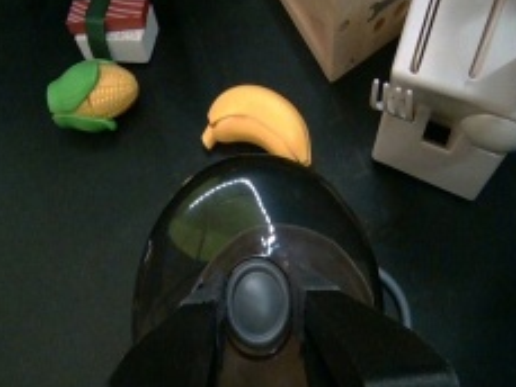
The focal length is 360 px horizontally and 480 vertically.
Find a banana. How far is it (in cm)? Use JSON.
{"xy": [258, 122], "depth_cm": 30.7}
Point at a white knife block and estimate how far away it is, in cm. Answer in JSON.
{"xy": [467, 68], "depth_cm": 20.9}
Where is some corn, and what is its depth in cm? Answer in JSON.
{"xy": [91, 95], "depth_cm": 33.3}
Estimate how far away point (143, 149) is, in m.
0.352
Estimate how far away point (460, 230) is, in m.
0.277
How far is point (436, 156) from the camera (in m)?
0.263
